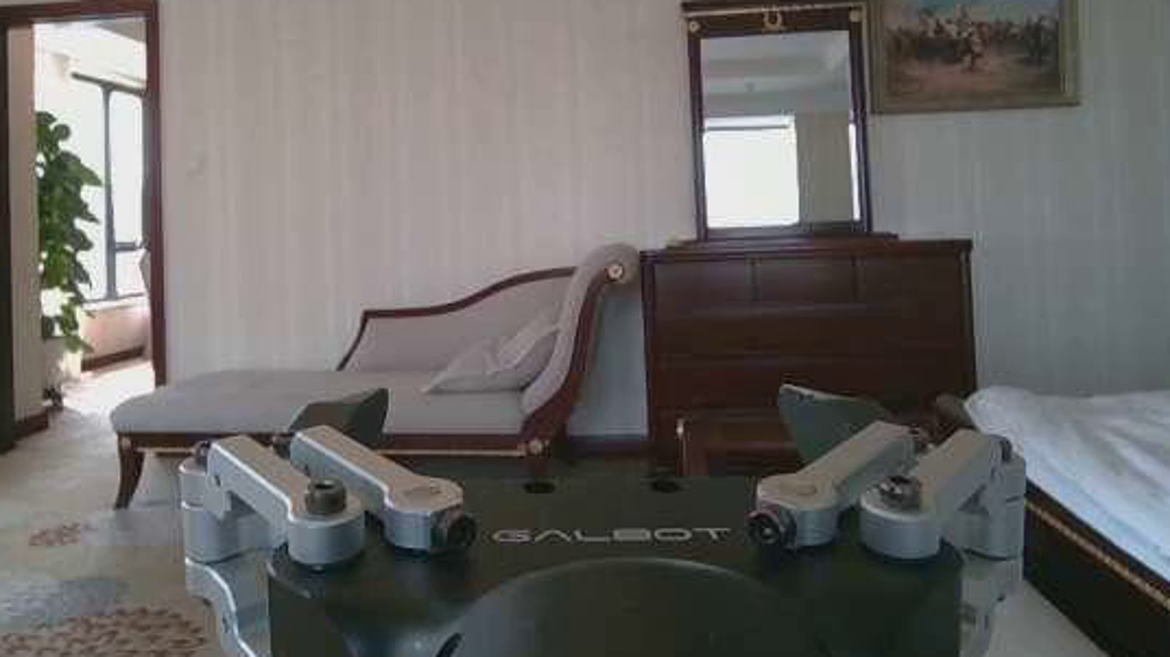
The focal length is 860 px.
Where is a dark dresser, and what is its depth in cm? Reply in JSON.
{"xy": [810, 339], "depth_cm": 302.1}
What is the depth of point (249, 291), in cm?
369.0
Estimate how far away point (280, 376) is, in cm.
348.1
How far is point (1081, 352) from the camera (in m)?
3.365
